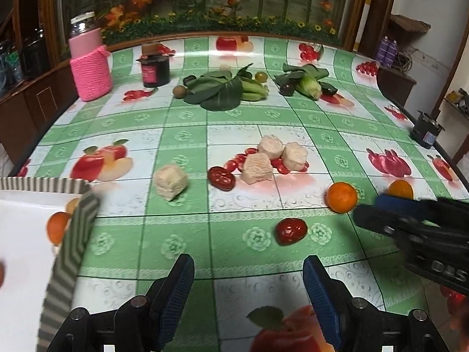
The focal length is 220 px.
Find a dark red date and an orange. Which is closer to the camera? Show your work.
Dark red date: pixel (291, 230), depth: about 17.0 cm
Orange: pixel (340, 194), depth: about 19.4 cm
Depths: 17.0 < 19.4
Closer: dark red date
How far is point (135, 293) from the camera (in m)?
0.14
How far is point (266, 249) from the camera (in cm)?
17.6
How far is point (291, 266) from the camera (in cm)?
16.9
